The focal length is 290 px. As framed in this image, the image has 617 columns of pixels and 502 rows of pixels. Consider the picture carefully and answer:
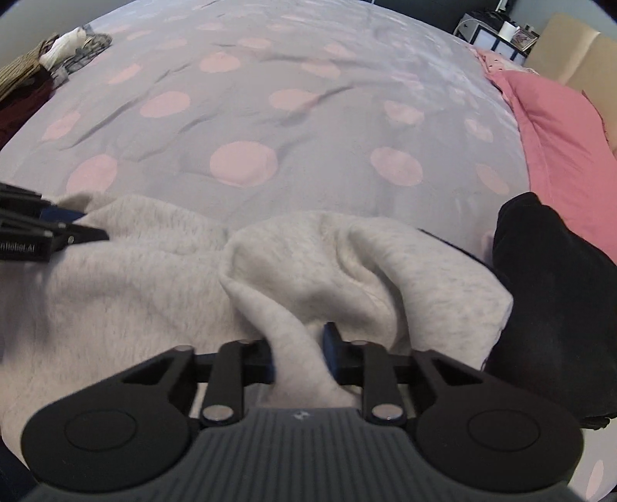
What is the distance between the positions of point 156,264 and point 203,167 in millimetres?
177

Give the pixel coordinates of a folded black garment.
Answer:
(555, 289)

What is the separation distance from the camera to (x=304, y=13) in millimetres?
652

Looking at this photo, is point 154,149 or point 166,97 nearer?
point 154,149

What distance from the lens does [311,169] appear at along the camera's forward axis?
310 millimetres

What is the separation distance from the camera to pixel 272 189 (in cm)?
28.7

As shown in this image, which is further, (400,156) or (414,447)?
(400,156)

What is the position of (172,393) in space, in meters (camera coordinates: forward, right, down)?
(0.061, -0.033, 0.033)

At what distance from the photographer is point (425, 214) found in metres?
0.312

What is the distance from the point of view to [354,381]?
0.292 ft

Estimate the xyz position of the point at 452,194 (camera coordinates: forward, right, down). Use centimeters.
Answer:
(33.9, 19.3, -8.7)

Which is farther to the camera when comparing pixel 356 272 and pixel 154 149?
pixel 154 149

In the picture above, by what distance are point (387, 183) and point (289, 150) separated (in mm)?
121

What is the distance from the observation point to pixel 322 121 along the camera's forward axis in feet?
1.166

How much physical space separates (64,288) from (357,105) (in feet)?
1.405

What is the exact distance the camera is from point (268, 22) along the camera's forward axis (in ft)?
1.823

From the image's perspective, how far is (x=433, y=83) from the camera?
0.511 metres

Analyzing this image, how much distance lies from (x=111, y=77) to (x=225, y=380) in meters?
0.576
